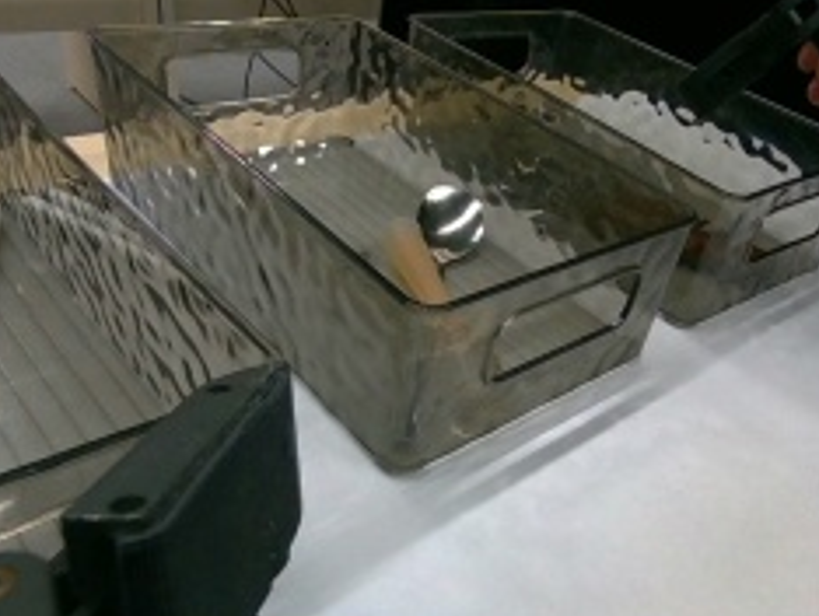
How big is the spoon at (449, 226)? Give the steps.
Actual size: about 3.7 cm
Edges: (449, 187), (449, 260)
Size in the image = 260 - 187 = 73 px
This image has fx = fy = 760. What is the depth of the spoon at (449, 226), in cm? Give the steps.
Distance = focal length * actual size / size in the image = 760 * 3.7 / 73 = 38.5 cm
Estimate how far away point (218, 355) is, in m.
0.22
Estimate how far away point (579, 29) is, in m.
0.57
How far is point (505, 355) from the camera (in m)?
0.34
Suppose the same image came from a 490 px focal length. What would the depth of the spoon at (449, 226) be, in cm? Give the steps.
Distance = focal length * actual size / size in the image = 490 * 3.7 / 73 = 24.8 cm
